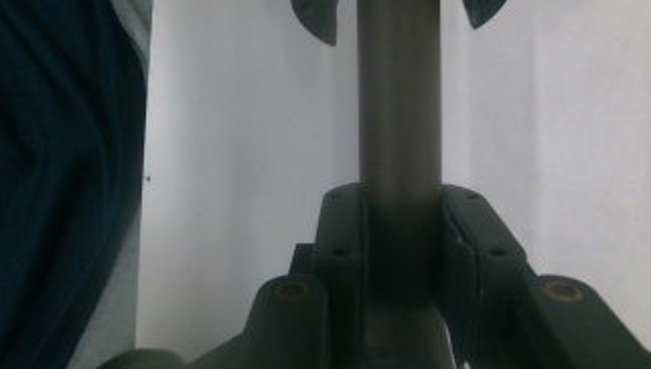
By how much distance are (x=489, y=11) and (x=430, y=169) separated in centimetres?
4.6

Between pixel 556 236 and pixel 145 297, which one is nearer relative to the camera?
pixel 556 236

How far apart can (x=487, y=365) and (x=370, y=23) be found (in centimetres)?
6.3

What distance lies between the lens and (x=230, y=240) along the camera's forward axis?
16.5cm

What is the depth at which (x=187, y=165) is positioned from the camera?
0.553 ft

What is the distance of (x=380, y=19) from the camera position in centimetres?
7.8

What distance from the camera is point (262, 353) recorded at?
54 mm

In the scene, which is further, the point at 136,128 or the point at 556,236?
the point at 136,128

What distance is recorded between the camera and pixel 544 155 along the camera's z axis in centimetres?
14.3

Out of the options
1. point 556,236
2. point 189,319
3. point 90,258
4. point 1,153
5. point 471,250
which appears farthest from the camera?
point 90,258

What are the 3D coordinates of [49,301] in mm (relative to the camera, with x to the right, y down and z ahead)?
(-155, 66, 259)

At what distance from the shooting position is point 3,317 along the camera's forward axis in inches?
9.80

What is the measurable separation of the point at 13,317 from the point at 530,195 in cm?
27.1

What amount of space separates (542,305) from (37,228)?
10.23 inches

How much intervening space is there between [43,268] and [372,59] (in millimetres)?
247

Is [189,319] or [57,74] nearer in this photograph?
[189,319]

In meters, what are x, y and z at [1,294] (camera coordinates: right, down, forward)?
(-0.171, 0.059, 0.246)

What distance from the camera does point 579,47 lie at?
0.142 m

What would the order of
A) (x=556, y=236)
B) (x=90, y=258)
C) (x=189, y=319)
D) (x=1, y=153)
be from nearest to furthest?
1. (x=556, y=236)
2. (x=189, y=319)
3. (x=1, y=153)
4. (x=90, y=258)

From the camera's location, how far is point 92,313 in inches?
10.77

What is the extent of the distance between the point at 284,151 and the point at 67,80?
0.150 meters

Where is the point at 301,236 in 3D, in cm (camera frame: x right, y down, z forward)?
(-0.8, 1.9, 15.9)

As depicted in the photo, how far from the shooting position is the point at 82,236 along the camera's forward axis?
0.254 metres
